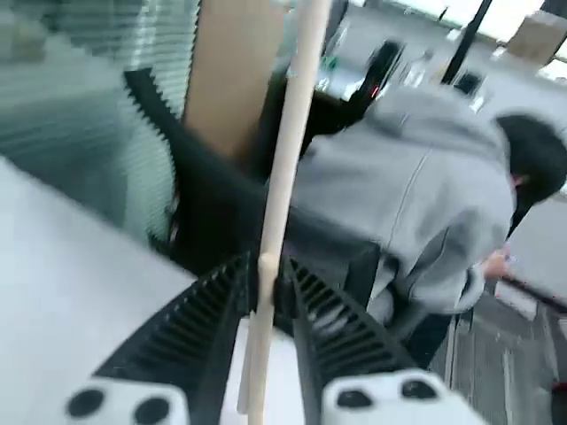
Less than 3.9 metres between the lens and the spot at (527, 247)?
yes
The spot at (515, 266) is how far from the spot at (527, 247)?
0.12 metres
checking depth order, the spot at (157, 198) or the spot at (369, 141) nearer the camera?
the spot at (369, 141)
Tell me whether the spot at (515, 266) is closer to the camera than the spot at (27, 346).
no
Depth of the spot at (411, 216) from the viewer?
0.73 metres
